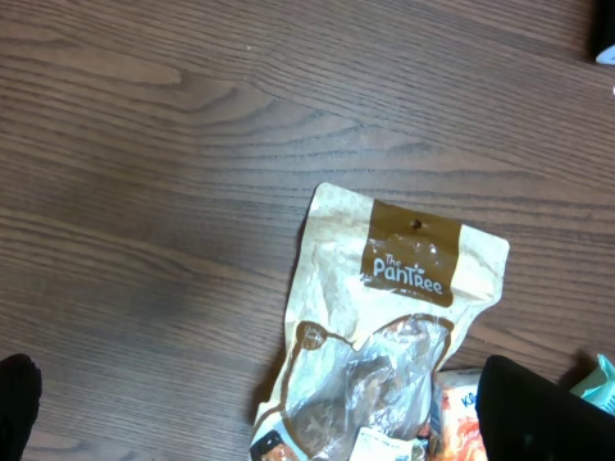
To tow the teal packet at (605, 388) farther from the beige snack pouch at (400, 273), which way should the robot drag it, right or left?
(A) left
(B) right
Answer:
(B)
To make the beige snack pouch at (400, 273) bump the teal packet at (605, 388) by a sideways shove, should the shove go rightward or leftward, as the camera sees it?
(A) rightward
(B) leftward
Answer:
(A)
Reading the photo as a north-up map, which of the teal packet at (605, 388) or the beige snack pouch at (400, 273) would you reach first when walking in from its northern edge?
(A) the teal packet
(B) the beige snack pouch
Answer:
(B)
